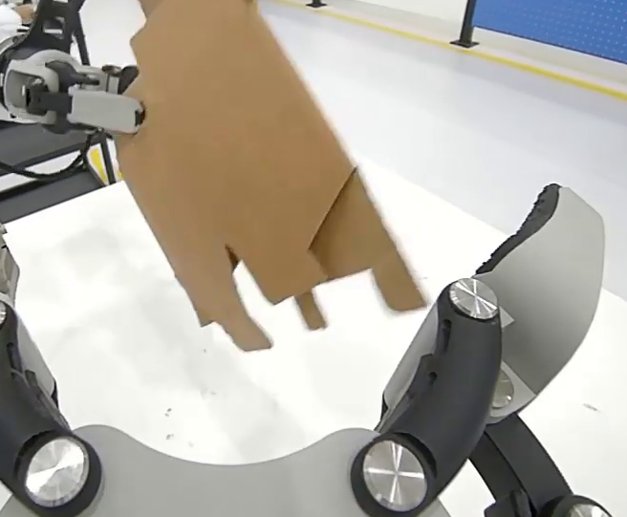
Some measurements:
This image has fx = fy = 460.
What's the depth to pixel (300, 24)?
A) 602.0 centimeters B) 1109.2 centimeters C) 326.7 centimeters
C)

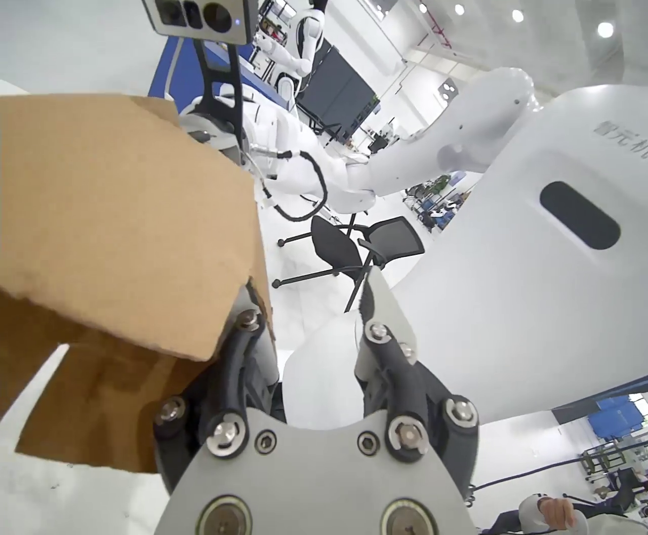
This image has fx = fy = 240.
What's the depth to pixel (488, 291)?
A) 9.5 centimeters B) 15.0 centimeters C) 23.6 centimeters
C)

